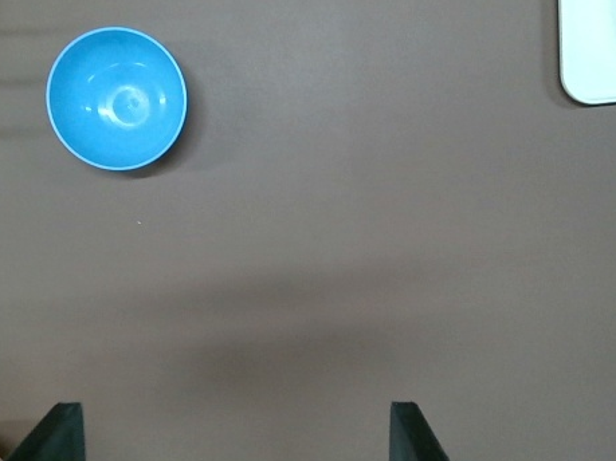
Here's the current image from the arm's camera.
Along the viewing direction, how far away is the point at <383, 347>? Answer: From the lens, the point at <383, 347> is about 588mm away.
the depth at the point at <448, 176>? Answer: As far as I can tell, the point at <448, 176> is 566mm from the camera.
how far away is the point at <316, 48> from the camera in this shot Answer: The photo places the point at <316, 48> at a depth of 537mm.
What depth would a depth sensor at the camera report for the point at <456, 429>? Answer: The point at <456, 429> has a depth from the camera of 608mm.
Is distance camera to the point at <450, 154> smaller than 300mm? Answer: Nope.
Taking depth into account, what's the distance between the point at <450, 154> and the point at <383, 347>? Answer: The distance separating the point at <450, 154> and the point at <383, 347> is roughly 223mm.
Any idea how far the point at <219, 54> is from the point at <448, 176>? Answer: The actual distance between the point at <219, 54> and the point at <448, 176> is close to 275mm.
